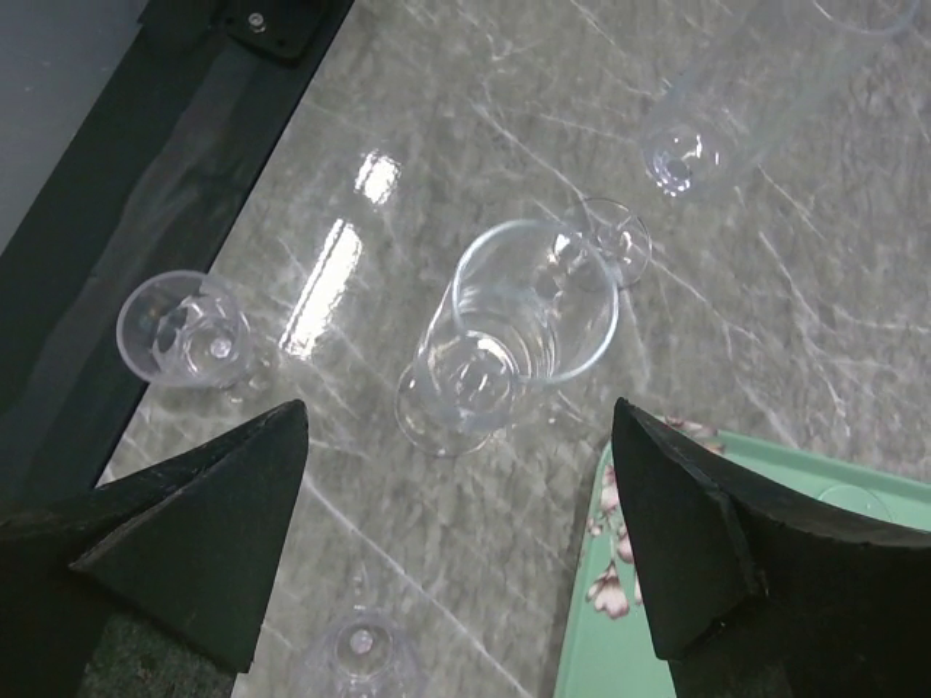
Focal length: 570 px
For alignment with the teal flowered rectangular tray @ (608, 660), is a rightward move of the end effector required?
Yes.
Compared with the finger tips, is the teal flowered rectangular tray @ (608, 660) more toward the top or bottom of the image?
Bottom.
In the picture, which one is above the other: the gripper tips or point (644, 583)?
The gripper tips.
